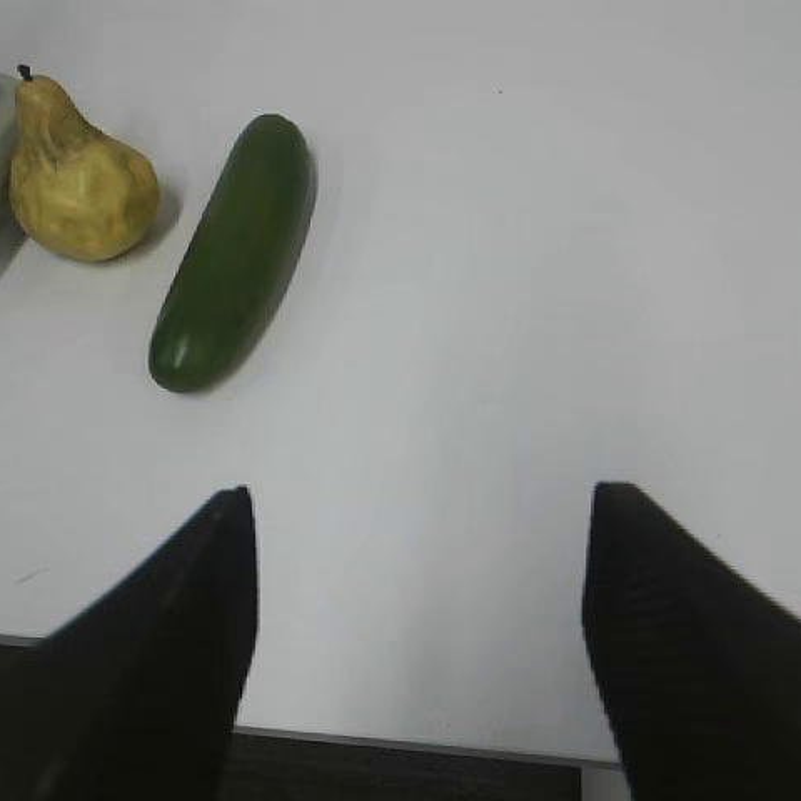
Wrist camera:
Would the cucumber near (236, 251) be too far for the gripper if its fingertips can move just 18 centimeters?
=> yes
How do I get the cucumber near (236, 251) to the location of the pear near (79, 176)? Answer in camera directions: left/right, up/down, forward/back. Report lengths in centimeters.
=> left 7.8 centimeters, up 3.7 centimeters, back 0.1 centimeters
